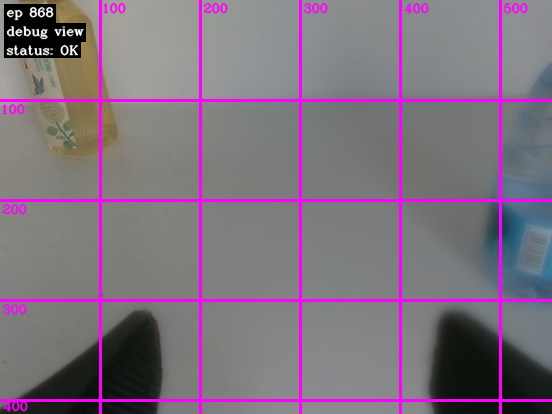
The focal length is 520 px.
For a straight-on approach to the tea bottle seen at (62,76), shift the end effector 202 mm left and 15 mm up.
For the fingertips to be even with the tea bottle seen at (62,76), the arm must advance 398 mm.
